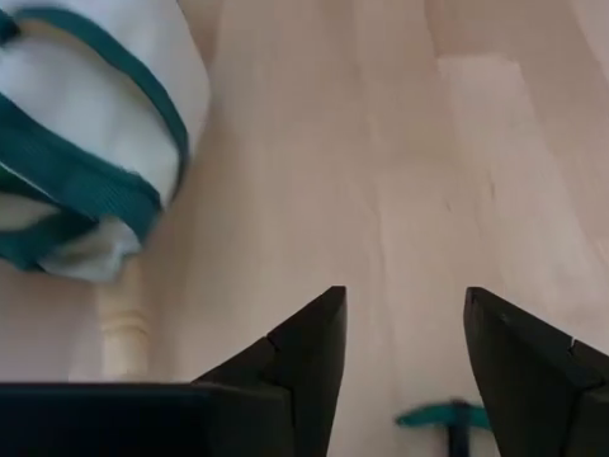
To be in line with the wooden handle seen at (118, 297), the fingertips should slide 11.7 centimetres to the left.
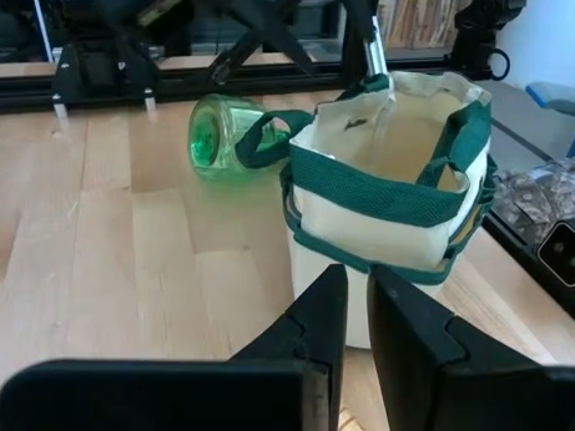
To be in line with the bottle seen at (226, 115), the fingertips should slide 9.4 centimetres to the left.
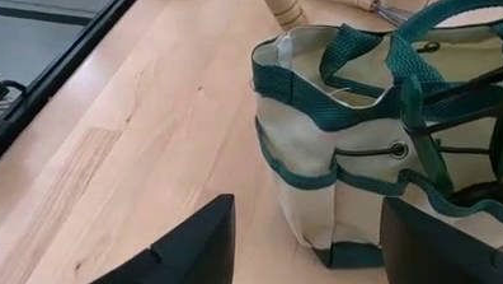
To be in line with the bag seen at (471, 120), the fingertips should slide 8.0 centimetres to the right.
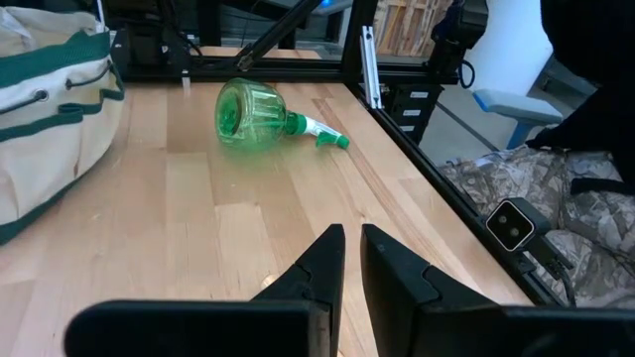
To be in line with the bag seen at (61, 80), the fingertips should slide 21.6 centimetres to the left.
